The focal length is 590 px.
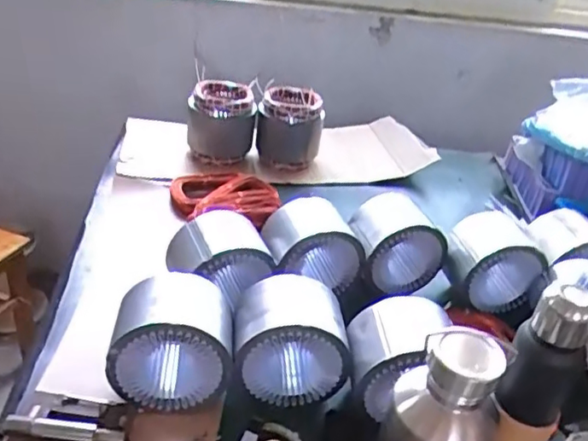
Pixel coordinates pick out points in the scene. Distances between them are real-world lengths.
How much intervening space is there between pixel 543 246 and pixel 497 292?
13.4 cm

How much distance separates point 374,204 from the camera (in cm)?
108.2

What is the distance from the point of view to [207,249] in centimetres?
84.7

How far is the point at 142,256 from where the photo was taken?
103.9cm

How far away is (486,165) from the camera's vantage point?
5.305 feet

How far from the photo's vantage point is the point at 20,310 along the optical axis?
163.8 cm

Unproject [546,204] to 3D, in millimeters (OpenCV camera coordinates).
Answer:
(581, -37, 1360)

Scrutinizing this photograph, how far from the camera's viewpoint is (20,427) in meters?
0.687

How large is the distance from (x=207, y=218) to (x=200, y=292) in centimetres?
14.6

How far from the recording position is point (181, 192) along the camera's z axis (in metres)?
1.184

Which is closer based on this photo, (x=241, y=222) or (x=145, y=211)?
(x=241, y=222)

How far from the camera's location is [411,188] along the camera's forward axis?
145.3 cm

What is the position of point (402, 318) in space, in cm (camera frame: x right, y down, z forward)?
(14.9, 13.5, 81.4)

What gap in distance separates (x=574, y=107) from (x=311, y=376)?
107.1cm

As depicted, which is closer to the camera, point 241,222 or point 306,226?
point 241,222

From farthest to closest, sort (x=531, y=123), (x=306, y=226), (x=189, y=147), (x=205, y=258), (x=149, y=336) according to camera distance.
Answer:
(x=531, y=123) → (x=189, y=147) → (x=306, y=226) → (x=205, y=258) → (x=149, y=336)

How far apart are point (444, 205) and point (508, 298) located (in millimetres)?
515

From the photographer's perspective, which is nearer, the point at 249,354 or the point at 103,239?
the point at 249,354

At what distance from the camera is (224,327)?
0.808 m

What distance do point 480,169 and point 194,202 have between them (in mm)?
816

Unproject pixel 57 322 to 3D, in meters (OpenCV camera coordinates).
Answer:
(-0.350, 0.152, 0.874)

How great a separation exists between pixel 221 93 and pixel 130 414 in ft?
2.617

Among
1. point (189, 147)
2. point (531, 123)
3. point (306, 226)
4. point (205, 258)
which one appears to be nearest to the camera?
point (205, 258)
